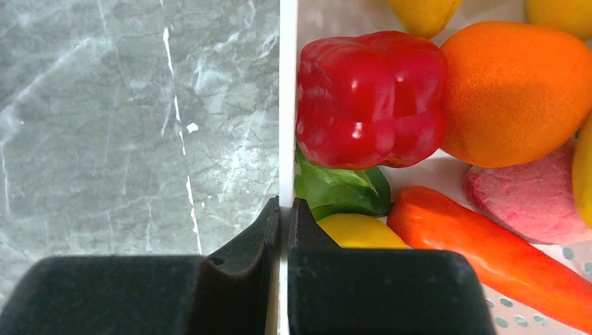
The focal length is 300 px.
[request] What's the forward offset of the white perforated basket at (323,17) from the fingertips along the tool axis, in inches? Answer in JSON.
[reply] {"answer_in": 3.7}
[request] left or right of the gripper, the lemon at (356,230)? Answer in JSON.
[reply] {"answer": "right"}
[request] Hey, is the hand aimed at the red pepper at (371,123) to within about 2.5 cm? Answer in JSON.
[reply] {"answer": false}
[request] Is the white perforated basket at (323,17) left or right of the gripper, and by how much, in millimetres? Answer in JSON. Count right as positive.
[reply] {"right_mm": 18}
